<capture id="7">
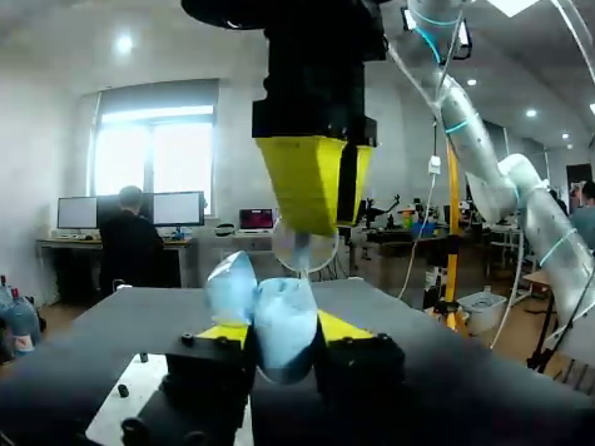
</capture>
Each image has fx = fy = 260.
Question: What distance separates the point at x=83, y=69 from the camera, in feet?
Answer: ~5.8 feet

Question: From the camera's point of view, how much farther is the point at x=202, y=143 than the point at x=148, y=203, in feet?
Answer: ~2.0 feet

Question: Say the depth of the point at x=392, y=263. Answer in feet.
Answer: ~5.1 feet

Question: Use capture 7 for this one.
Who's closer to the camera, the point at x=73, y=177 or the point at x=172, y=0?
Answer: the point at x=172, y=0

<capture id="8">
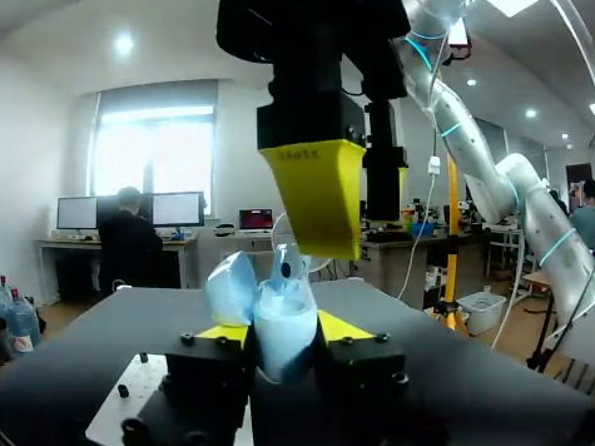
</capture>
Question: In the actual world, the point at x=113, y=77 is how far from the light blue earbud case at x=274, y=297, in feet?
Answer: ~10.9 feet

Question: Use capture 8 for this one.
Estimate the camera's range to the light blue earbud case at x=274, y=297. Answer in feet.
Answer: ~0.3 feet

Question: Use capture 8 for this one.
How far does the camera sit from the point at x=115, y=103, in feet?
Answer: ~7.9 feet

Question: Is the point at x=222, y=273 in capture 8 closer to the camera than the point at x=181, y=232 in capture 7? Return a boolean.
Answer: true

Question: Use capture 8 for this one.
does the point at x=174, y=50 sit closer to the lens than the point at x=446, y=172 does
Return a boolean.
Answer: true

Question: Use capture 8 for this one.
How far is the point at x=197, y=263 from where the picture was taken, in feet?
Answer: ~8.5 feet

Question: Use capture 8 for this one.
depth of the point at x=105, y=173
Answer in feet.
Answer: ~8.2 feet

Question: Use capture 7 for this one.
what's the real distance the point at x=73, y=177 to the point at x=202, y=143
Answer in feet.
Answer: ~5.7 feet

